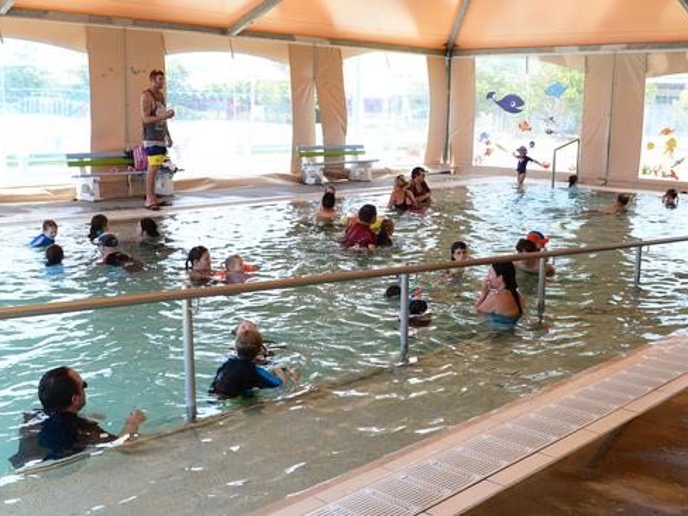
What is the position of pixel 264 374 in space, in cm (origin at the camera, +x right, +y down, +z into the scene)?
(-52, 76, 528)

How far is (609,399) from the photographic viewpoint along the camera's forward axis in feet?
15.2

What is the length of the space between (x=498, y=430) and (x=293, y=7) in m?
14.6

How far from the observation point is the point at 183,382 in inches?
209

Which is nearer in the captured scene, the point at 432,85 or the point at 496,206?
the point at 496,206

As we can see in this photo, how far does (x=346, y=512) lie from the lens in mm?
3230

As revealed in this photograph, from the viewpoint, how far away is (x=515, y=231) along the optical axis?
12767mm

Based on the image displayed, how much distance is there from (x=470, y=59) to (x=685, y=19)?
6431 mm

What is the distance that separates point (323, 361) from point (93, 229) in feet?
16.9

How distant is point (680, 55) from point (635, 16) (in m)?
1.78

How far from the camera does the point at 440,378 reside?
5.61 meters

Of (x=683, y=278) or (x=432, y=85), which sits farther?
(x=432, y=85)

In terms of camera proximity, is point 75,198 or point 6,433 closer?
point 6,433

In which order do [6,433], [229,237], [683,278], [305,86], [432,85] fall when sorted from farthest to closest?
[432,85] > [305,86] > [229,237] > [683,278] > [6,433]

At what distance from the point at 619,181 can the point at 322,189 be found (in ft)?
27.1

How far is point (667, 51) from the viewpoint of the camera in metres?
19.1

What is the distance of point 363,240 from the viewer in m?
10.4

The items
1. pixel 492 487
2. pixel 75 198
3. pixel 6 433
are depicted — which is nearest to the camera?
pixel 492 487

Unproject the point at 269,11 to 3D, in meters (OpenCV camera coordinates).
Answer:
(-1.55, -5.15, 16.84)

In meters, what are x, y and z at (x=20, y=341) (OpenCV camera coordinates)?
(-2.58, 0.67, 6.49)

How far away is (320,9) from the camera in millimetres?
17777

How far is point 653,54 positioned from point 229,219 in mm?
12271

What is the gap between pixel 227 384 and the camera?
5.13 m
